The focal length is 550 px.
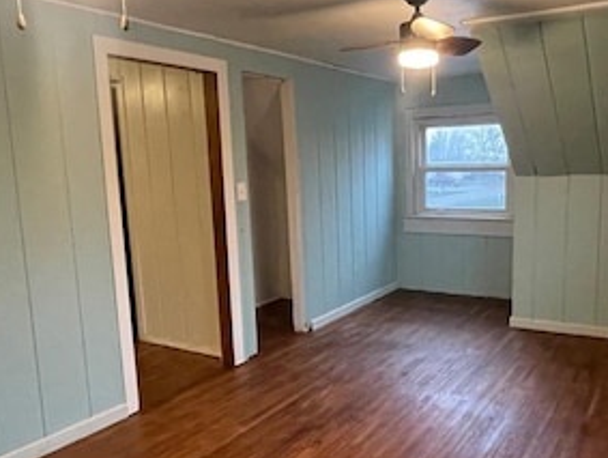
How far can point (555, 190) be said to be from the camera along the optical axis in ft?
13.4

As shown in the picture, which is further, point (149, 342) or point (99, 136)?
point (149, 342)

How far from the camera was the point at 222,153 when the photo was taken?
368 centimetres

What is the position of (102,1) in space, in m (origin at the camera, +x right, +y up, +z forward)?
(-0.94, 1.10, 2.90)

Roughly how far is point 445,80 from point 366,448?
3.75 metres

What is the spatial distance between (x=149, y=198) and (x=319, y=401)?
1.96 m

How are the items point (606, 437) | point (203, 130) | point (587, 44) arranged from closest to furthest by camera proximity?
point (606, 437) → point (587, 44) → point (203, 130)

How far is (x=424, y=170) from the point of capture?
5.58m

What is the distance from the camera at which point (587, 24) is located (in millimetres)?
2911

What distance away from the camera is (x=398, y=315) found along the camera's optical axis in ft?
16.1

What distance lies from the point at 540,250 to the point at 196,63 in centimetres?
287

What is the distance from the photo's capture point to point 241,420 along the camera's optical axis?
10.1ft

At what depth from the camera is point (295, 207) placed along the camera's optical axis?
443 centimetres

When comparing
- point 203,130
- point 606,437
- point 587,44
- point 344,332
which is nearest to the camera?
point 606,437

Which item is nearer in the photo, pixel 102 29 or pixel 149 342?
pixel 102 29

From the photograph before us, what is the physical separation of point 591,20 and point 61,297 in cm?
315

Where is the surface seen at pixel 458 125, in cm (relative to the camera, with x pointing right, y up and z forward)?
(157, 101, 533)

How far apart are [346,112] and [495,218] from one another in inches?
69.3

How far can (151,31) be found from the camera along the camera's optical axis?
329cm

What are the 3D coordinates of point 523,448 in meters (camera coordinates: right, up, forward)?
(1.07, -1.06, 2.51)

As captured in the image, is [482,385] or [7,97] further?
[482,385]

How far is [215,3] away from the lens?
288 centimetres

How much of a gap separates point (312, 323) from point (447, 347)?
45.8 inches
